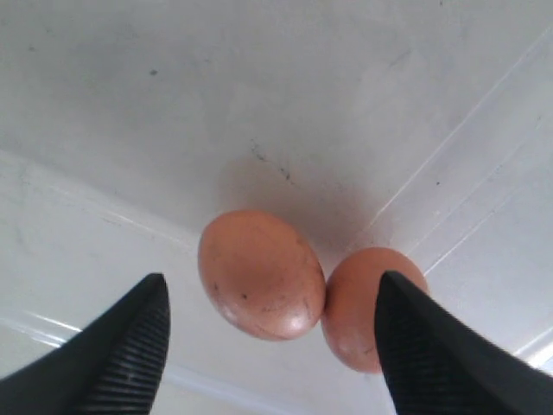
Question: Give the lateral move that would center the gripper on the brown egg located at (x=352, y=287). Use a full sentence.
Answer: The side-to-side move that centers the gripper on the brown egg located at (x=352, y=287) is 1.1 in to the right.

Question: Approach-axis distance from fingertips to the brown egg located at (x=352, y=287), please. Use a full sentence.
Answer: For the fingertips to be even with the brown egg located at (x=352, y=287), the arm must advance 1.1 in.

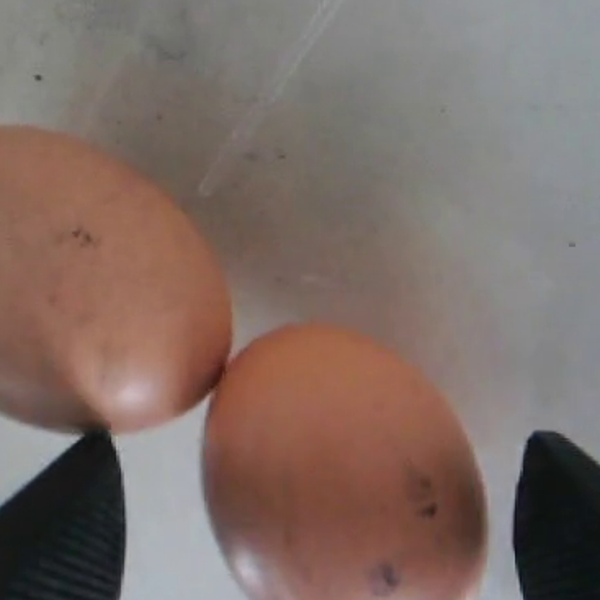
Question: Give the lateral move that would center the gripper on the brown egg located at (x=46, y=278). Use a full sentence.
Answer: The side-to-side move that centers the gripper on the brown egg located at (x=46, y=278) is 1.4 in to the left.

